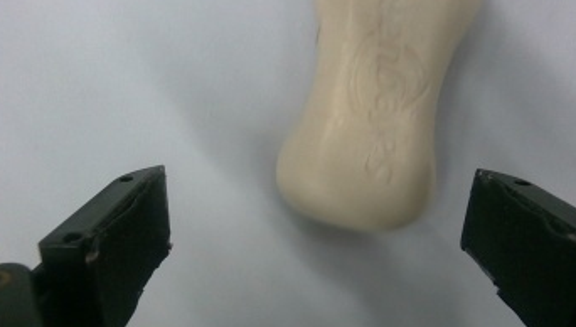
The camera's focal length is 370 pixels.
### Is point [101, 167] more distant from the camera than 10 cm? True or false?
True

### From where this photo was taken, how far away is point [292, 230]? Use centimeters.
14.6

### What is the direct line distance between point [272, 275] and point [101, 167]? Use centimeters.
8.2

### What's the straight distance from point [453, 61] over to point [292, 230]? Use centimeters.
8.7

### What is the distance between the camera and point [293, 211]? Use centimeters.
14.5

